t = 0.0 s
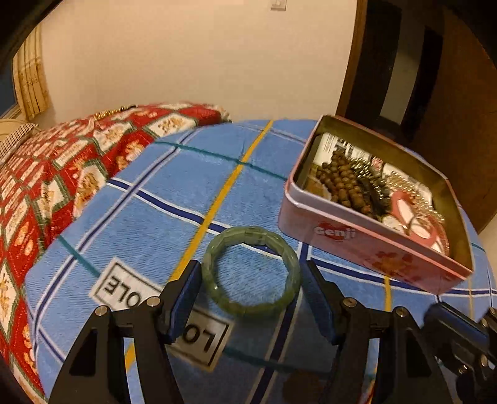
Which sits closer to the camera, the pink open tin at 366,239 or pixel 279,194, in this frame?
pink open tin at 366,239
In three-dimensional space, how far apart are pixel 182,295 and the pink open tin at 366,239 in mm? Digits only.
113
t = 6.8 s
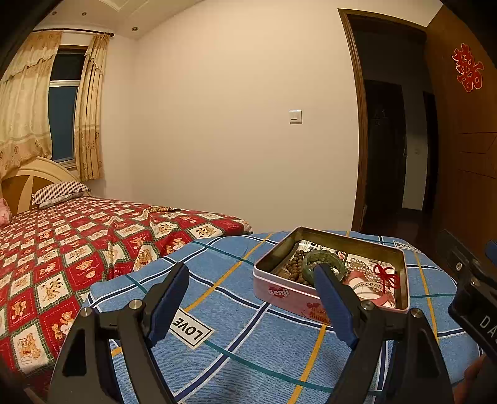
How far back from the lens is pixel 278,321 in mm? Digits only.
192
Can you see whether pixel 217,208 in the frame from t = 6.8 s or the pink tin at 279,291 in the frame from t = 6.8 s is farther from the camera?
pixel 217,208 in the frame from t = 6.8 s
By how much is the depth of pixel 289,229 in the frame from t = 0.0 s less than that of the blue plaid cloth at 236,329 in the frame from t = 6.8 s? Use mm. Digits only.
45
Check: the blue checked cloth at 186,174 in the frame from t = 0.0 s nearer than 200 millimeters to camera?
Yes
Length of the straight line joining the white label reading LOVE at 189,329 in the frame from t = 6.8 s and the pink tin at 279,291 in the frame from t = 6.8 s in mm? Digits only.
113
